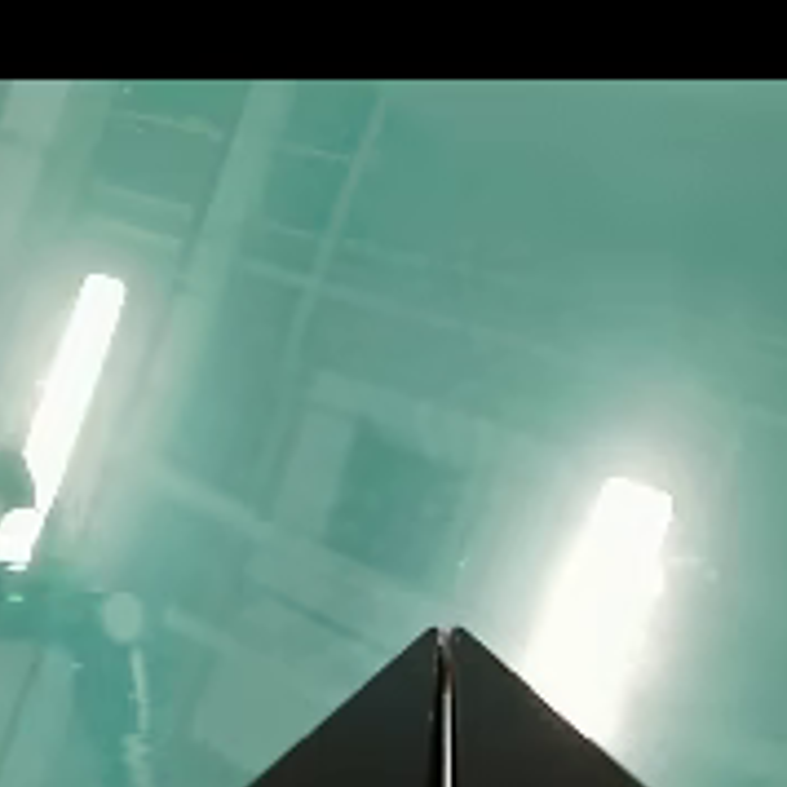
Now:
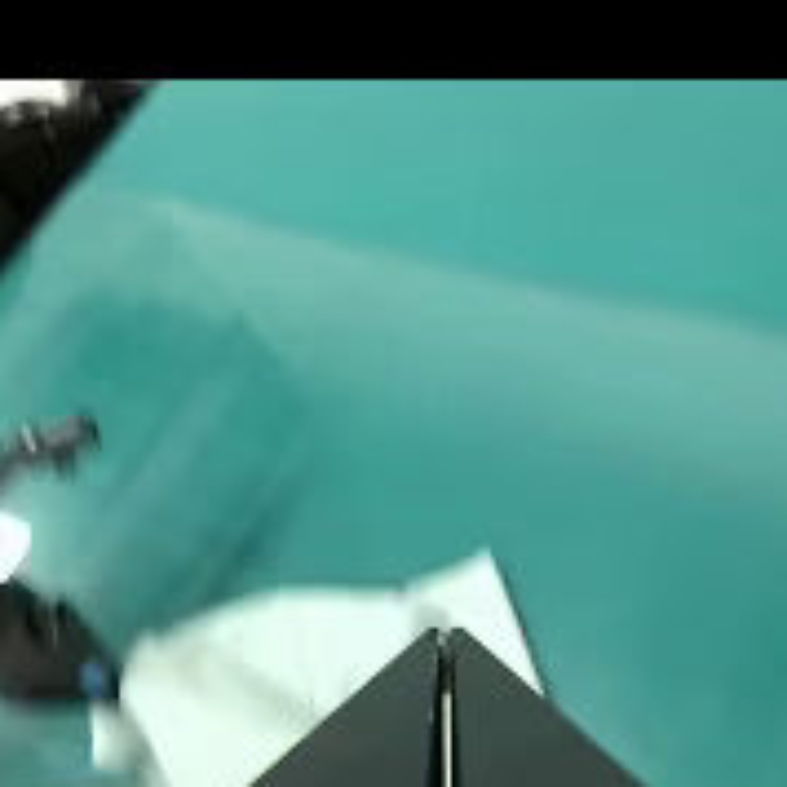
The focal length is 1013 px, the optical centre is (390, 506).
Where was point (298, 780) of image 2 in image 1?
on the gripper
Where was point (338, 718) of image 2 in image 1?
on the gripper
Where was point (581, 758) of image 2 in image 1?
on the gripper
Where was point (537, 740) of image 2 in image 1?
on the gripper
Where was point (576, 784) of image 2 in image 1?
on the gripper
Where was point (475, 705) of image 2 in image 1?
on the gripper
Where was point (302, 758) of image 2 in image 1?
on the gripper
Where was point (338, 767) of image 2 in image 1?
on the gripper
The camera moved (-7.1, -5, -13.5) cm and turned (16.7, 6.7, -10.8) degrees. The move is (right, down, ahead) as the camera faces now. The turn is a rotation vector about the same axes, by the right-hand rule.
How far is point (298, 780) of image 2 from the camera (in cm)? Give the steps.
Same point in image 1: it moves with the camera, so can't triangulate
Estimated depth: about 11.2 cm
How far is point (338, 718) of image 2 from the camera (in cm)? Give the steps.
Same point in image 1: it moves with the camera, so can't triangulate
Estimated depth: about 12.9 cm
